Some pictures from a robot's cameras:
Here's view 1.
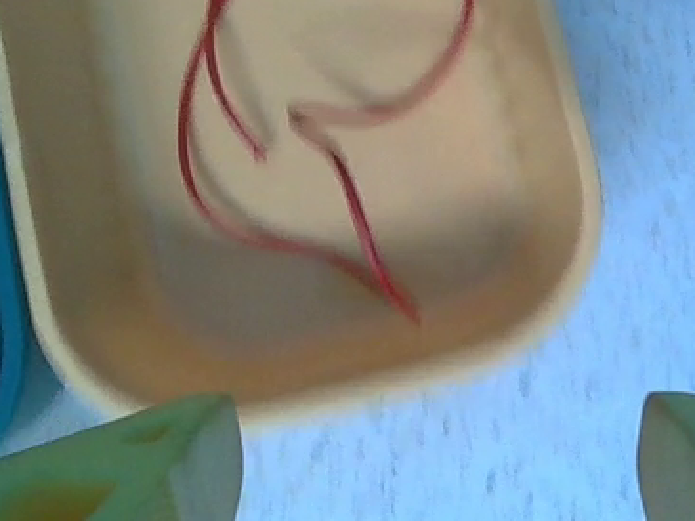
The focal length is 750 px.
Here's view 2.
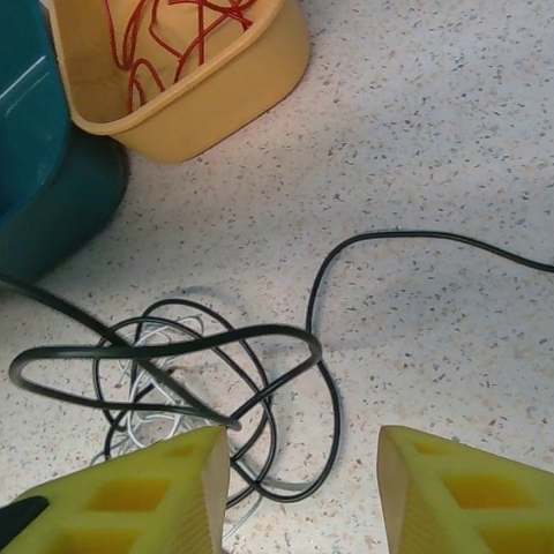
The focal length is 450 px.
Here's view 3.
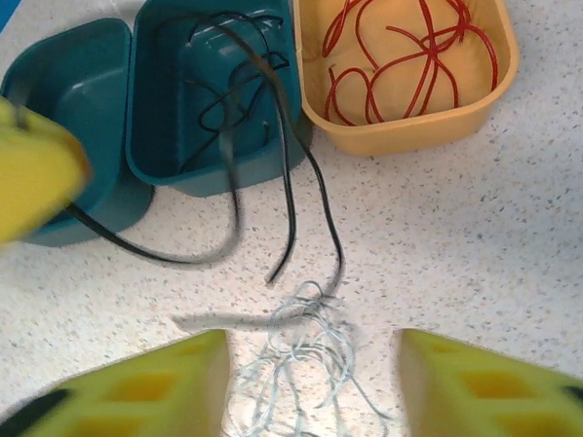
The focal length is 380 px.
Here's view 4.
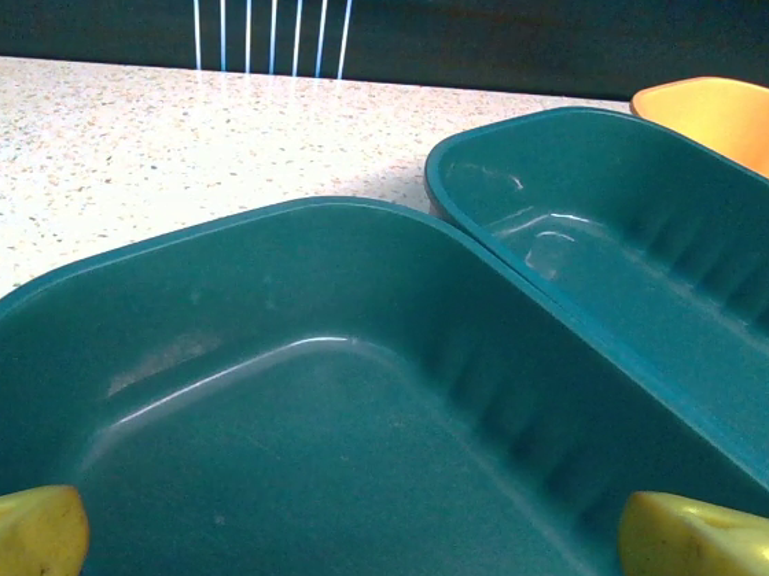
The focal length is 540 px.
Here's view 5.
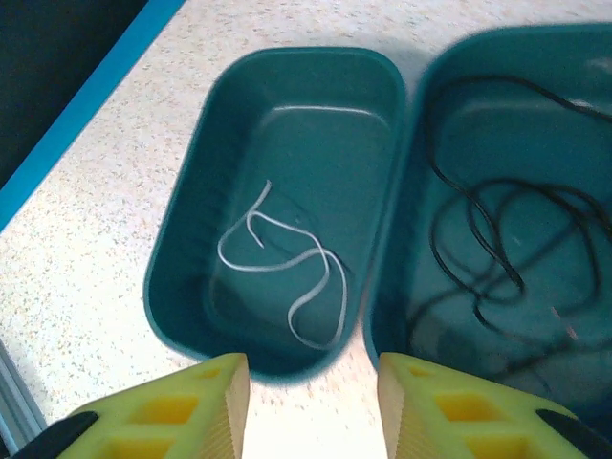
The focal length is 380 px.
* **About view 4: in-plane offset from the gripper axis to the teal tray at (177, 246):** left by 0.053m and up by 0.020m
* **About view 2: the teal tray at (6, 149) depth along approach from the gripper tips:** 0.355m
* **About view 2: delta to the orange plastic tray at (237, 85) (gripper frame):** left by 0.037m, up by 0.058m and forward by 0.220m
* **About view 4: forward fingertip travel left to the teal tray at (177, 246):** 0.087m
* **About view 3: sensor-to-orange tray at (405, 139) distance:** 0.298m
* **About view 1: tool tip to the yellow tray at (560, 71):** 0.143m
